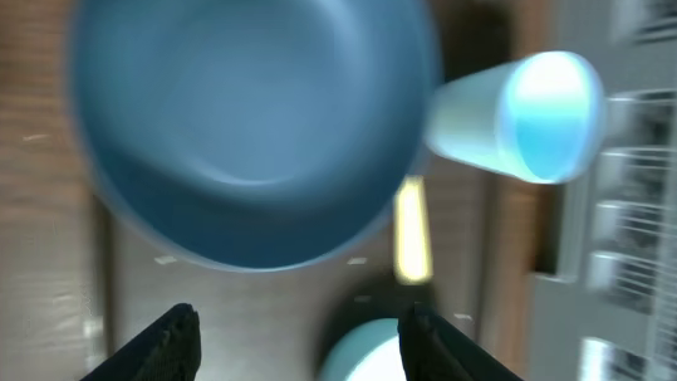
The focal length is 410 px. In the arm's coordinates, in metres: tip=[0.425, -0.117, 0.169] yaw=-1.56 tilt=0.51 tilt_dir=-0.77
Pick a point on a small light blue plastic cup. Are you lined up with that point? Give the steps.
Small light blue plastic cup: pixel (499, 99)
Spot straight below the gripper: (197, 213)
Gap right in the image ≈ 0.157 m
Gap up in the image ≈ 0.067 m
Image right, in the arm's axes = (cos(yaw), sin(yaw)) = (cos(-1.56), sin(-1.56)) = (0.011, -1.000)
Image up, in the arm's axes = (-sin(yaw), cos(yaw)) = (1.000, 0.011)
Move = gap right × image right + gap up × image up = 0.157 × (0.011, -1.000) + 0.067 × (1.000, 0.011) = (0.069, -0.156) m
Target = tip + move = (0.425, -0.117) + (0.069, -0.156) = (0.494, -0.273) m
Distance to move = √(0.069² + (-0.156)²) = 0.171 m
Lined up (within 0.02 m)? 0.171 ≥ 0.02, so no
